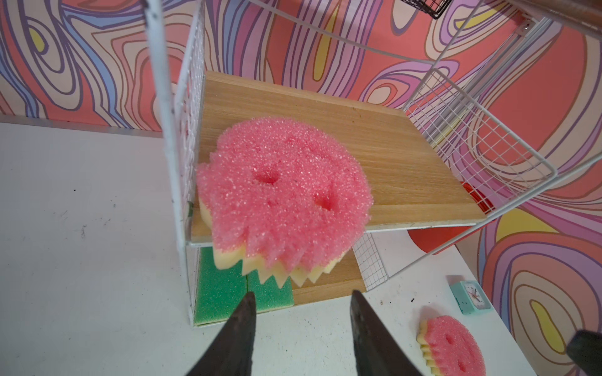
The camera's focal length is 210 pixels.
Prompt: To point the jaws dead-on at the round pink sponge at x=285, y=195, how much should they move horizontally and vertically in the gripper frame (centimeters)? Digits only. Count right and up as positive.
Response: (-0.9, 3.2)

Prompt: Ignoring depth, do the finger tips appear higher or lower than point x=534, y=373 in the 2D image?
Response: higher

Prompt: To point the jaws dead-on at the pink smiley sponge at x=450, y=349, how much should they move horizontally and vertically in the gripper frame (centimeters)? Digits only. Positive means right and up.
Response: (25.0, -30.5)

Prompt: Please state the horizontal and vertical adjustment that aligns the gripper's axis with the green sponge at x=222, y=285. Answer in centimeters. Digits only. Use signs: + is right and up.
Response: (-11.5, -17.0)

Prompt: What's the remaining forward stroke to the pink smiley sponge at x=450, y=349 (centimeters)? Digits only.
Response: 13.6

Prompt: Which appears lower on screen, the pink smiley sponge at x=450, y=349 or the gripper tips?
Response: the pink smiley sponge at x=450, y=349

